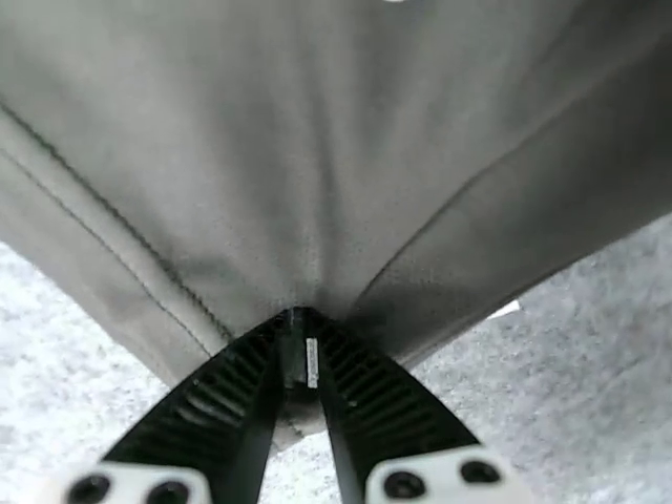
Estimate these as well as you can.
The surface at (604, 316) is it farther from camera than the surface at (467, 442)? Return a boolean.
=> true
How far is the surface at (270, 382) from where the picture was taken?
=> 10.7 cm
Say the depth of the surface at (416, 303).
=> 11.9 cm
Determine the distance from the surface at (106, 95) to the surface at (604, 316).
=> 12.6 cm
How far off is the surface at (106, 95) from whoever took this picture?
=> 9.3 cm
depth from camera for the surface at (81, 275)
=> 11.1 cm
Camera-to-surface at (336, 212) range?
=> 11.1 cm
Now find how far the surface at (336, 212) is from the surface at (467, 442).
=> 5.5 cm
